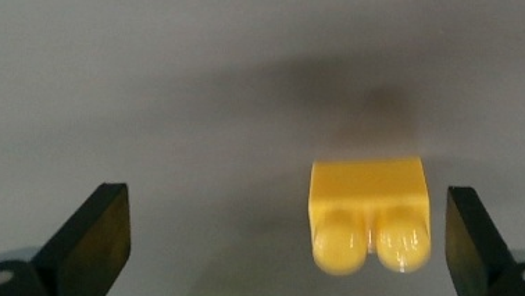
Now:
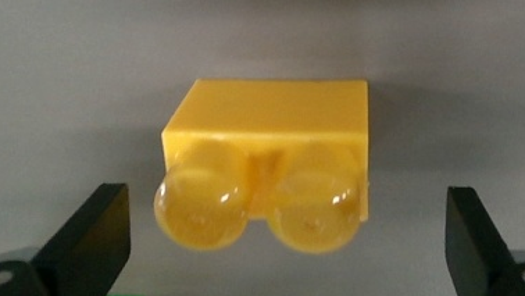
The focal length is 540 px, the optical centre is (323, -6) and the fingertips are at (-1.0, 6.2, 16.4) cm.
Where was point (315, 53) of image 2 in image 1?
[387, 142]
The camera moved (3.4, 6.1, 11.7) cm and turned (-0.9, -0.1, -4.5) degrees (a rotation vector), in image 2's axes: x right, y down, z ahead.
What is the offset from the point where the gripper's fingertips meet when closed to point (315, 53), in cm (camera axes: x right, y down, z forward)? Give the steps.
Match in image 1: (387, 142)
Lens distortion: small
Without the rotation = (387, 142) rotated by (0.9, 0.1, 4.5) degrees = (376, 138)
Disparity in y = 138 − 53 = 85 px
Pixels from centre = 138 − (-6) = 144 px
Depth = (focal length × move down − pixels from centre × move ahead) ÷ disparity = (540 × 6.1 − 144 × 11.7) ÷ 85 = (3294 − 1684.8) ÷ 85 = 1609.2 ÷ 85 = 18.9 cm
Right of the camera = (x − centre x) × depth ÷ focal length = (315 − 323) × 18.9 ÷ 540 = -0.3 cm
Down from the camera = (y − centre y) × depth ÷ focal length = (53 − (-6)) × 18.9 ÷ 540 = 2.1 cm
From the fingertips = (right, down, depth) − fingertips = (-0.3, 2.1, 18.9) − (-1.0, 6.2, 16.4) = (0.7, -4.1, 2.5) cm
If I closed now, would that point be between the fingertips? no
